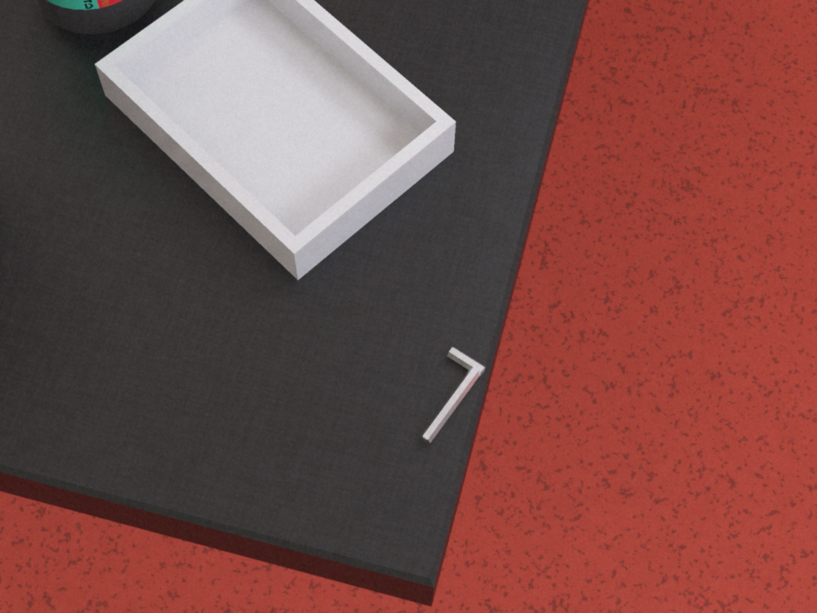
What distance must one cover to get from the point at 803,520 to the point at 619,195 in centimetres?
35.3

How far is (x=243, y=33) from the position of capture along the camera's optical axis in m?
0.52

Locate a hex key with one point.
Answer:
[455,394]

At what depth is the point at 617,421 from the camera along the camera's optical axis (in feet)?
3.92

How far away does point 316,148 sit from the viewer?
19.50 inches

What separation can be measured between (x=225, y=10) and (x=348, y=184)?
0.09 m

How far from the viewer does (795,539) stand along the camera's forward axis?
1148 millimetres

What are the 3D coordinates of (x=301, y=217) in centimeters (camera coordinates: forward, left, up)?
(48.2, 3.9, 3.2)

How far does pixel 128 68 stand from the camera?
1.638ft

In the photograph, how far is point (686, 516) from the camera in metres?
1.16

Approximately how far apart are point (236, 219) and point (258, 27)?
0.280 feet

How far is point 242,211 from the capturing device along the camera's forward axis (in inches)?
18.56

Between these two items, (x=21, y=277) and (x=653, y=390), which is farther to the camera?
(x=653, y=390)

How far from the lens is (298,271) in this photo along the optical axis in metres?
0.47

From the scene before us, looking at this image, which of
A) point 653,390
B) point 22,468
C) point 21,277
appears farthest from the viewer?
point 653,390

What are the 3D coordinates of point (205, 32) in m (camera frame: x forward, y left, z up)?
(0.518, 0.079, 0.107)

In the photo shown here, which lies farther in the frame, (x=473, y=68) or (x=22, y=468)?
(x=473, y=68)

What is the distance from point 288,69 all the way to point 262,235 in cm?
7.7
